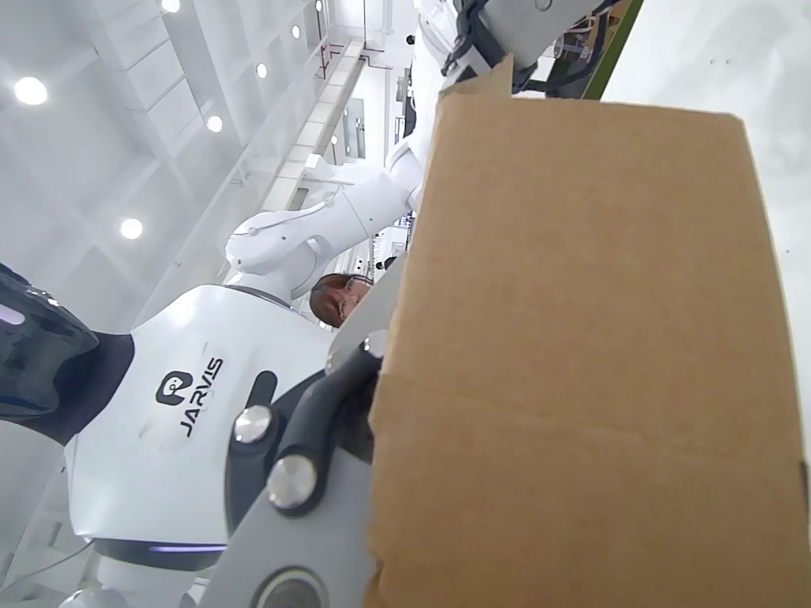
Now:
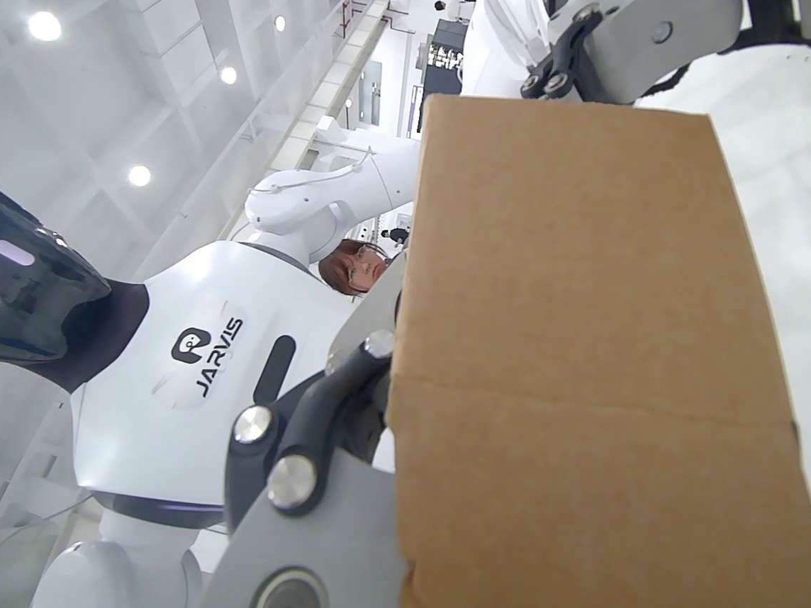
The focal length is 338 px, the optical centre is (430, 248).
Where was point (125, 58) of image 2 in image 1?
[112, 116]
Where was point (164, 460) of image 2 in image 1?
[153, 502]
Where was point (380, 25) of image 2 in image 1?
[358, 64]
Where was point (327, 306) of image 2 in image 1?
[307, 339]
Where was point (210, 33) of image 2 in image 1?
[194, 85]
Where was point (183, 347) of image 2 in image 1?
[167, 390]
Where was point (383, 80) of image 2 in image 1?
[366, 115]
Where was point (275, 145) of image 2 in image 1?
[265, 187]
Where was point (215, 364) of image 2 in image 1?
[197, 404]
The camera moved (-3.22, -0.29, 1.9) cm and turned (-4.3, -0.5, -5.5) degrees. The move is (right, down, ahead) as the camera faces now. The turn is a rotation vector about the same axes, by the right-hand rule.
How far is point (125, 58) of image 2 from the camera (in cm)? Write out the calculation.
Same point in image 1: (112, 116)
Lens distortion: too large to triangulate
Depth ≈ 347.2 cm
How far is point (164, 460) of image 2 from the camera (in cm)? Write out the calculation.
Same point in image 1: (153, 502)
Lens distortion: too large to triangulate
Depth ≈ 26.9 cm
